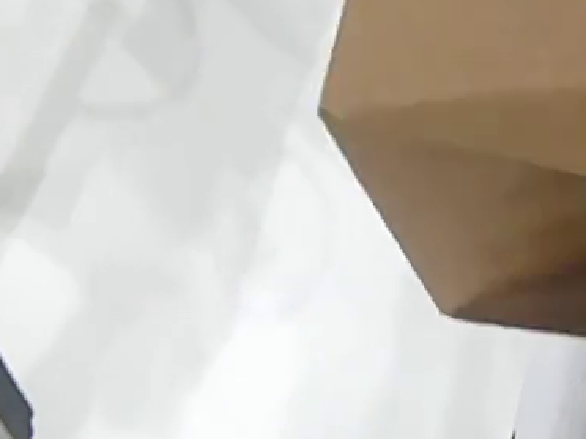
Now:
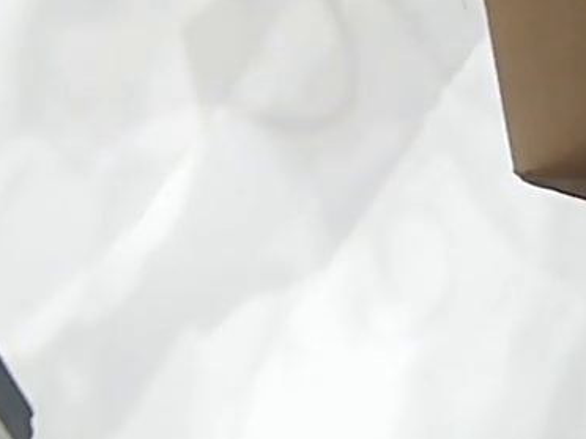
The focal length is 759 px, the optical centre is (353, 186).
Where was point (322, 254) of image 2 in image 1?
[171, 259]
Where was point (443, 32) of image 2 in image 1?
[282, 12]
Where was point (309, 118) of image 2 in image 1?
[137, 121]
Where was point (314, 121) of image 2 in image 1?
[143, 124]
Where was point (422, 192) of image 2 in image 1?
[280, 179]
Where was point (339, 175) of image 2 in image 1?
[180, 175]
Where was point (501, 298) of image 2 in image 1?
[384, 272]
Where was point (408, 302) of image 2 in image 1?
[279, 293]
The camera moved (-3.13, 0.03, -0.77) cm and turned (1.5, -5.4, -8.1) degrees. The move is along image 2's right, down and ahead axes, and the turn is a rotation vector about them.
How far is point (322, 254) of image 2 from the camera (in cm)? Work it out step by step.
Same point in image 1: (171, 259)
Lens distortion: small
Corrected for the turn = (171, 259) rotated by (-1.5, 5.4, 8.1) degrees = (235, 257)
Shift in x = 235 − 322 = -87 px
Pixels from centre = 235 − 353 = -118 px
Depth = (focal length × move right − pixels from centre × move ahead) ÷ shift = (759 × (-3.13) − (-118) × (-0.77)) ÷ (-87) = (-2375.67 − 90.86) ÷ (-87) = -2466.53 ÷ (-87) = 28.4 cm
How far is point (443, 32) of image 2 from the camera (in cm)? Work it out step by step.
Same point in image 1: (282, 12)
Lens distortion: small
Corrected for the turn = (282, 12) rotated by (-1.5, 5.4, 8.1) degrees = (377, 30)
Shift in x = 377 − 443 = -66 px
Pixels from centre = 377 − 353 = 24 px
Depth = (focal length × move right − pixels from centre × move ahead) ÷ shift = (759 × (-3.13) − 24 × (-0.77)) ÷ (-66) = (-2375.67 − (-18.48)) ÷ (-66) = -2357.19 ÷ (-66) = 35.7 cm
